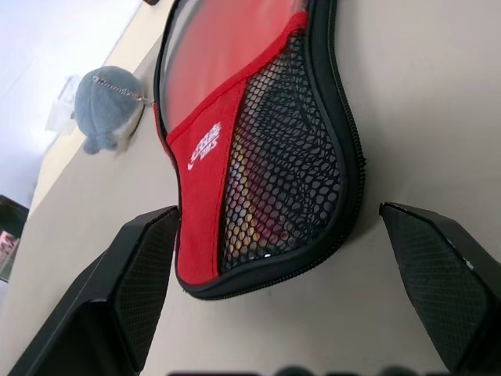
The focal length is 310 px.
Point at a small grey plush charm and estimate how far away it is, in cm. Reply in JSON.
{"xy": [110, 101], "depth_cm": 33.9}
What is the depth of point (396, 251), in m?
0.10
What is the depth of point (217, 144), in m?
0.17
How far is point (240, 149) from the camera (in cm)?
15.5
